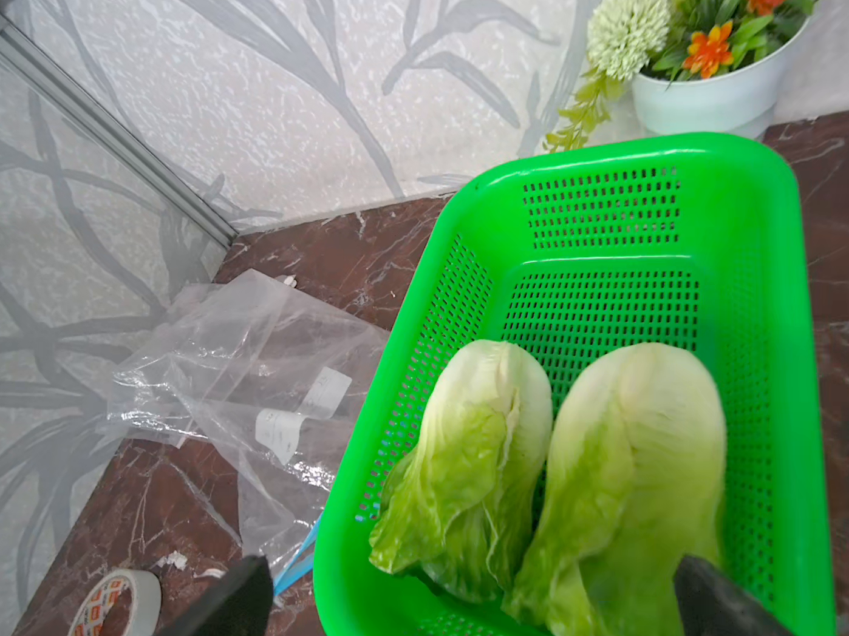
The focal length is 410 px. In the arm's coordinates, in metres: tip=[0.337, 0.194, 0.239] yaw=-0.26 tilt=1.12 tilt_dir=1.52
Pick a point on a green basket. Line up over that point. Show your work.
Green basket: pixel (625, 152)
Spot straight below the gripper: (606, 624)
Offset right in the picture ~ 0.082 m
Offset up in the picture ~ 0.297 m
Picture right, in the arm's axes = (cos(yaw), sin(yaw)) = (cos(-0.26), sin(-0.26)) = (0.966, -0.257)
Picture up, in the arm's axes = (-sin(yaw), cos(yaw)) = (0.257, 0.966)
Move = offset right * picture right + offset up * picture up = 0.082 * (0.966, -0.257) + 0.297 * (0.257, 0.966) = (0.156, 0.266) m
New position = tip + move = (0.337, 0.194) + (0.156, 0.266) = (0.493, 0.460) m
Distance to move = sqrt(0.156**2 + 0.266**2) = 0.308 m
Lined up before moving (within 0.02 m)? 0.308 >= 0.02, so no
